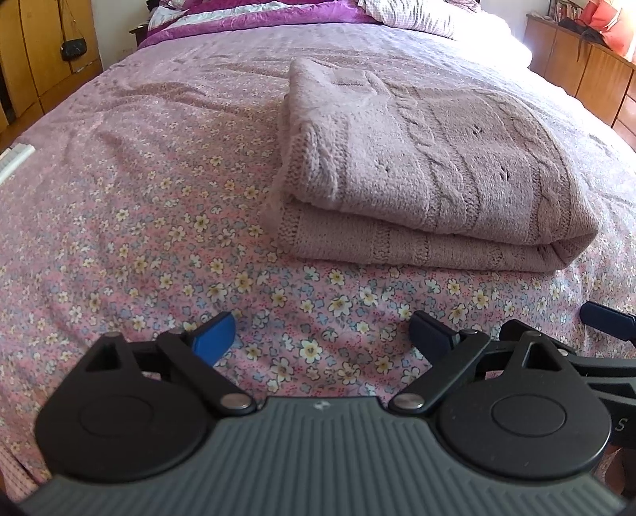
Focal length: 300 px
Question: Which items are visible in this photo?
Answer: Bed, floral sheet, folded knitted blanket, pillows, wooden furniture, gripper.

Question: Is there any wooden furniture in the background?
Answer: Yes, wooden furniture is visible in the background.

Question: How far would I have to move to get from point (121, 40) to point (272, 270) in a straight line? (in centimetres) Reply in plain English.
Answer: roughly 269.9 cm

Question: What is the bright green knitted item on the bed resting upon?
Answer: The knitted item is pale pink rather than bright green, and it is resting upon a patterned bed covering.

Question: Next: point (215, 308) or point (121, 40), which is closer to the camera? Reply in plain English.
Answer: Point (215, 308) sits closer.

